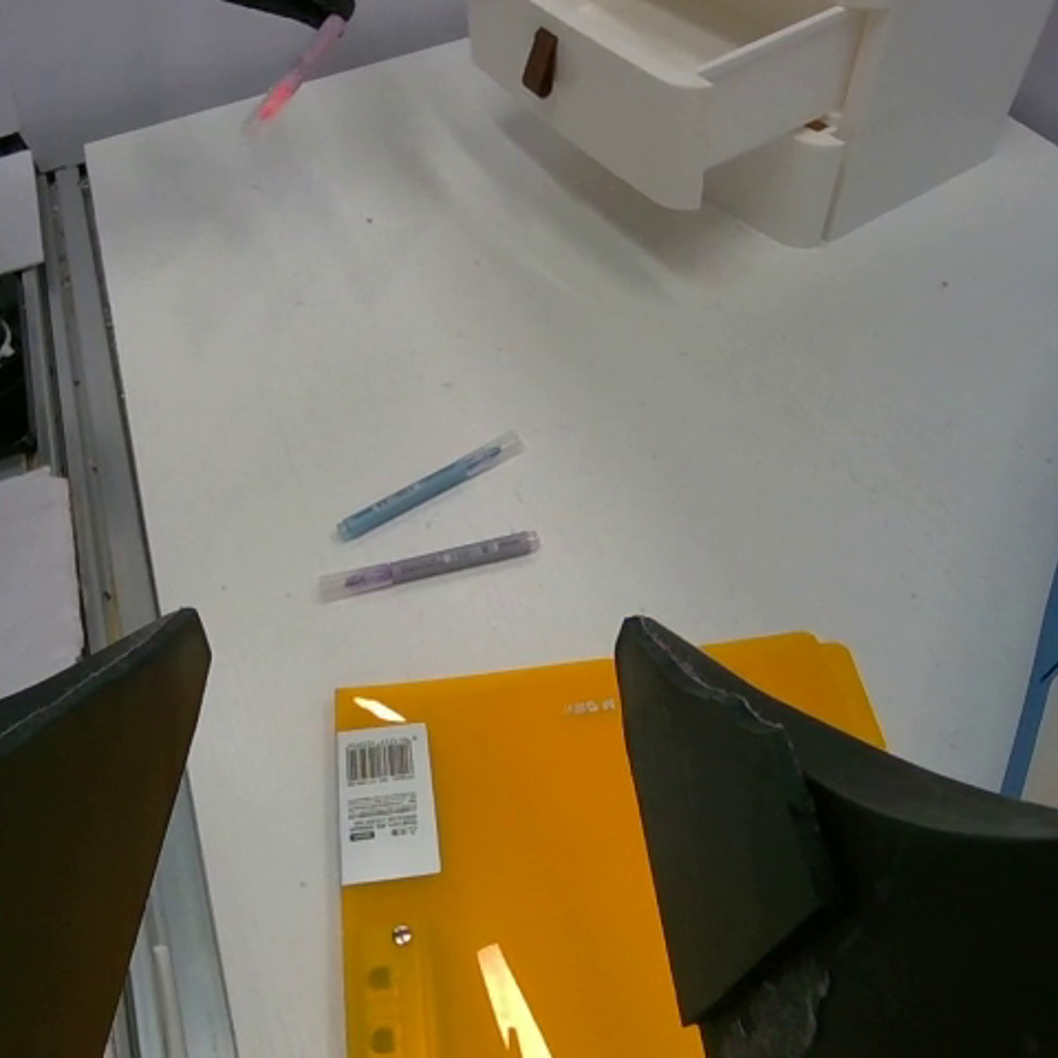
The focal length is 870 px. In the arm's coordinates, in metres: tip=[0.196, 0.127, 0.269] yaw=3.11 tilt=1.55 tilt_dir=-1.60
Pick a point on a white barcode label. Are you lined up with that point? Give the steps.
White barcode label: at (384, 761)
Spot straight below the gripper: (481, 962)
Gap right in the image ≈ -0.043 m
Gap up in the image ≈ 0.084 m
Image right, in the arm's axes = (cos(yaw), sin(yaw)) = (cos(3.11), sin(3.11)) = (-1.000, 0.032)
Image up, in the arm's axes = (-sin(yaw), cos(yaw)) = (-0.032, -1.000)
Move = gap right * image right + gap up * image up = -0.043 * (-1.000, 0.032) + 0.084 * (-0.032, -1.000) = (0.040, -0.085) m
Target = tip + move = (0.196, 0.127) + (0.040, -0.085) = (0.236, 0.042) m
Length of the move = sqrt(0.040^2 + (-0.085)^2) = 0.094 m
Lined up (within 0.02 m)? 0.094 >= 0.02, so no
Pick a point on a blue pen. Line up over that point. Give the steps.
Blue pen: at (505, 446)
Spot straight below the gripper: (481, 962)
Gap right in the image ≈ 0.019 m
Gap up in the image ≈ 0.281 m
Image right, in the arm's axes = (cos(yaw), sin(yaw)) = (cos(3.11), sin(3.11)) = (-1.000, 0.032)
Image up, in the arm's axes = (-sin(yaw), cos(yaw)) = (-0.032, -1.000)
Move = gap right * image right + gap up * image up = 0.019 * (-1.000, 0.032) + 0.281 * (-0.032, -1.000) = (-0.028, -0.280) m
Target = tip + move = (0.196, 0.127) + (-0.028, -0.280) = (0.168, -0.153) m
Length of the move = sqrt((-0.028)^2 + (-0.280)^2) = 0.281 m
Lined up to begin with (within 0.02 m)? 0.281 >= 0.02, so no
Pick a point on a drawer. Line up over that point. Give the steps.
Drawer: at (662, 87)
Spot straight below the gripper: (481, 962)
Gap right in the image ≈ 0.113 m
Gap up in the image ≈ 0.406 m
Image right, in the arm's axes = (cos(yaw), sin(yaw)) = (cos(3.11), sin(3.11)) = (-1.000, 0.032)
Image up, in the arm's axes = (-sin(yaw), cos(yaw)) = (-0.032, -1.000)
Move = gap right * image right + gap up * image up = 0.113 * (-1.000, 0.032) + 0.406 * (-0.032, -1.000) = (-0.126, -0.402) m
Target = tip + move = (0.196, 0.127) + (-0.126, -0.402) = (0.070, -0.275) m
Length of the move = sqrt((-0.126)^2 + (-0.402)^2) = 0.421 m
Lined up to begin with (within 0.02 m)? 0.421 >= 0.02, so no
